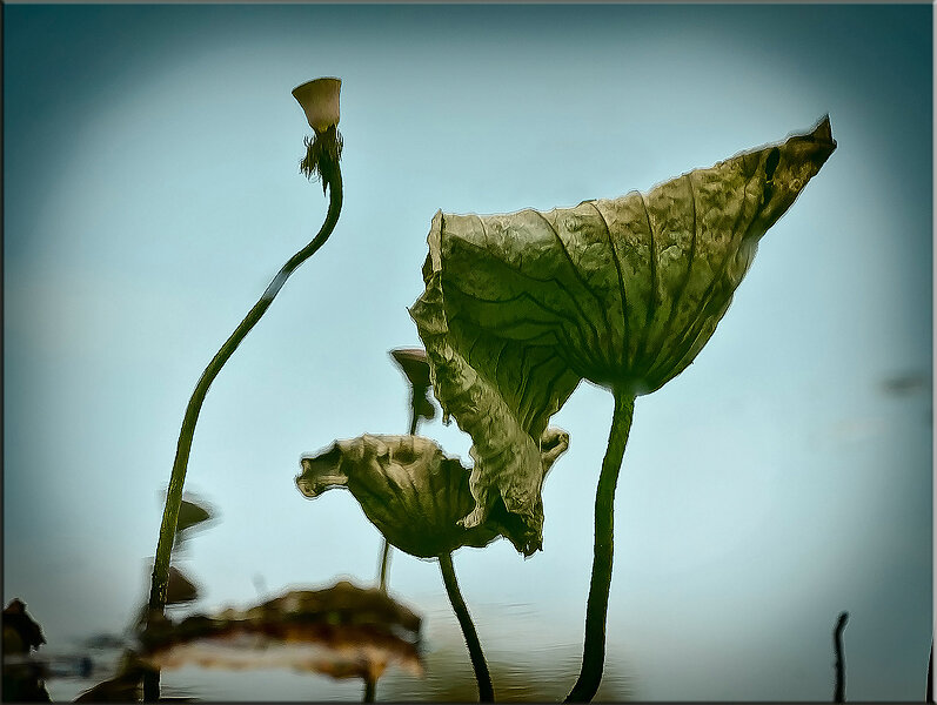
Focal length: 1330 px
length of the large withered lotus leaf near (590, 301) (cm) = 34.7
